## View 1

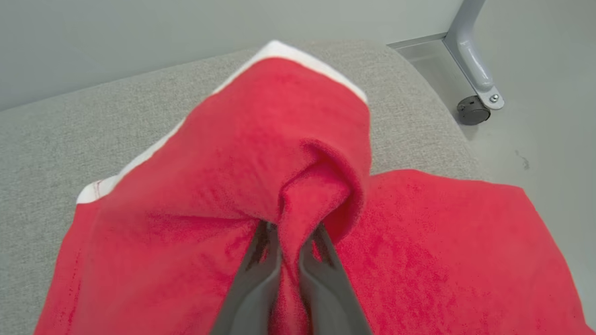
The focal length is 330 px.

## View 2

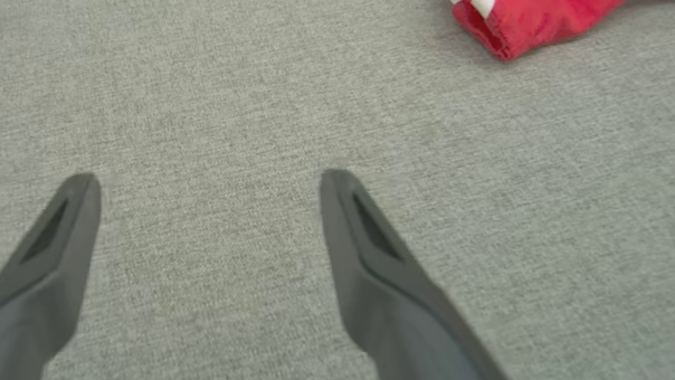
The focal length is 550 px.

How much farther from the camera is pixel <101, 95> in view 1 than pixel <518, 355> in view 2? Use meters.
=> 0.097
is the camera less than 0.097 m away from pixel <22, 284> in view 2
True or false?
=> True.
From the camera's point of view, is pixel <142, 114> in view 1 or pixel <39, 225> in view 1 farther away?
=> pixel <142, 114> in view 1
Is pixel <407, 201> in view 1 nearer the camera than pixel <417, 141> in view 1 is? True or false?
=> True.
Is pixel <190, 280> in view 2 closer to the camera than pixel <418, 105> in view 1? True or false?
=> True.
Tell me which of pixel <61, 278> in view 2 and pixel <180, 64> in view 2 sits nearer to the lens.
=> pixel <61, 278> in view 2
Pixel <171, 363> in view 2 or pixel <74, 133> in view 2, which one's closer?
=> pixel <171, 363> in view 2
